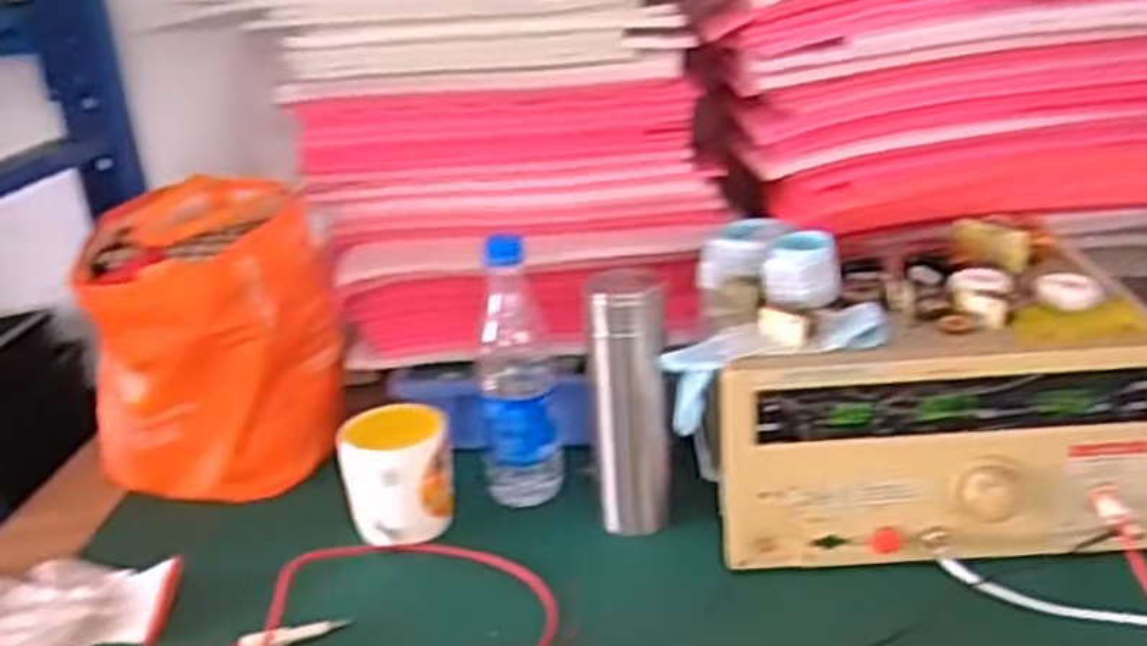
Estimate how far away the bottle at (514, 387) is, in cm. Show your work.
Edges: (501, 233), (526, 508)
Real span across the view ≈ 22.8 cm
Span in pixels = √((526 − 501)² + (508 − 233)²) = 276 px
Focal length ≈ 1030 px
Distance = focal length × real span ÷ span in pixels = 1030 × 22.8 ÷ 276 = 85.1 cm
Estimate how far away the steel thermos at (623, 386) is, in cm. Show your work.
Edges: (623, 269), (633, 535)
Real span across the view ≈ 21.2 cm
Span in pixels = √((633 − 623)² + (535 − 269)²) = 266 px
Distance = focal length × real span ÷ span in pixels = 1030 × 21.2 ÷ 266 = 82.1 cm
